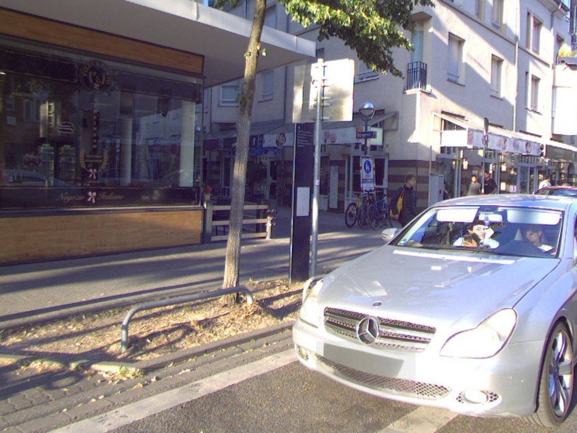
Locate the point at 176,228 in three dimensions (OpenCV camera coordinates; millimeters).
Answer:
(-2111, 205, 10151)

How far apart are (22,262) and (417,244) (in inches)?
242

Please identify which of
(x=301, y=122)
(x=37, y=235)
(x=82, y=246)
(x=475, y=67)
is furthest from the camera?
(x=475, y=67)

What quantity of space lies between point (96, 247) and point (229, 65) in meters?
4.88

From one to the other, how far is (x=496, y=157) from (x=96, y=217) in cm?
1846

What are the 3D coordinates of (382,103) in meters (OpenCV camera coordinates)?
(3.31, -3.83, 18.50)

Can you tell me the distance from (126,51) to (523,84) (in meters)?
20.4

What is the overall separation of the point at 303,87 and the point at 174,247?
14.2 ft

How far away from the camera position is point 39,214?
320 inches

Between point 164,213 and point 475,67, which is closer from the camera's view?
point 164,213

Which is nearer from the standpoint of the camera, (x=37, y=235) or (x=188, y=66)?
(x=37, y=235)

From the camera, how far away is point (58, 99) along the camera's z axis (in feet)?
58.1

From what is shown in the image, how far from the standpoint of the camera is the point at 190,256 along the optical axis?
9.36 meters

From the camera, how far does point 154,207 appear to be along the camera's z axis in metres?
9.73

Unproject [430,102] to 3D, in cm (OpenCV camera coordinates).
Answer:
(470, -364, 1745)

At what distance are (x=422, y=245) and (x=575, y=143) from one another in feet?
95.3

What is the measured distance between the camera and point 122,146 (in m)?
13.9

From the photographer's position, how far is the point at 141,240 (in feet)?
31.5

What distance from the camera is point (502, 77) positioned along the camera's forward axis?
22.4 meters

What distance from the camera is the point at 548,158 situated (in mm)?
27106

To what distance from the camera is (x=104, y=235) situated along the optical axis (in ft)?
29.6

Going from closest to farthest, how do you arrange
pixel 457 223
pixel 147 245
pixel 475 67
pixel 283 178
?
pixel 457 223
pixel 147 245
pixel 475 67
pixel 283 178

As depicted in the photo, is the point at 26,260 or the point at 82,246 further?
the point at 82,246
